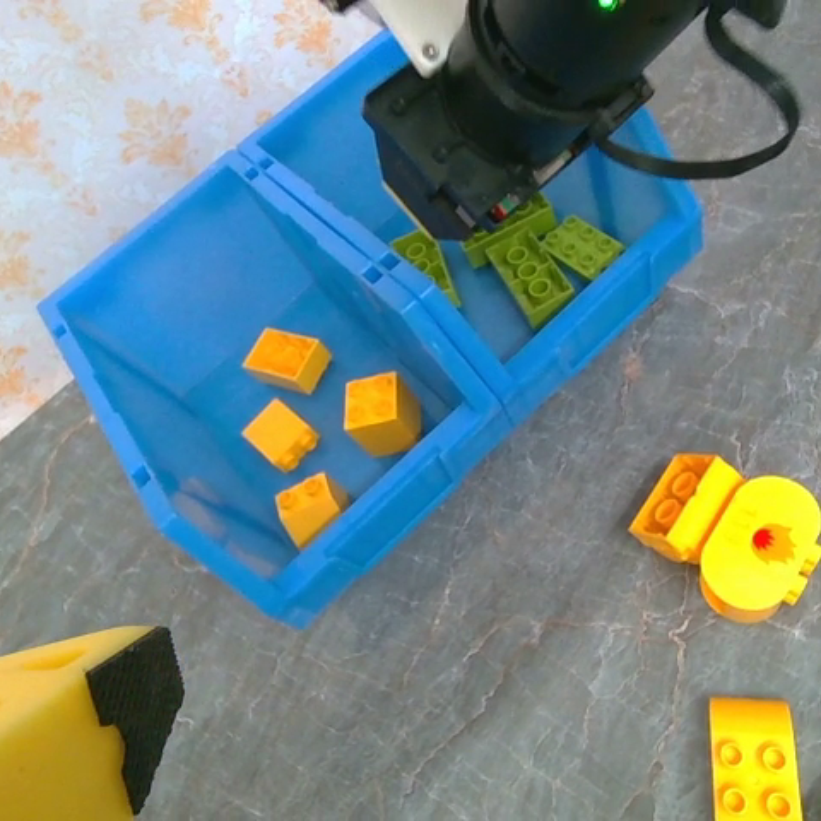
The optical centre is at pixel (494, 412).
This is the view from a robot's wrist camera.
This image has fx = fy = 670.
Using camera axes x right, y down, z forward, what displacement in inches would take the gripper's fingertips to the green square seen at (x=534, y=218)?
1.0, -6.3, 13.5
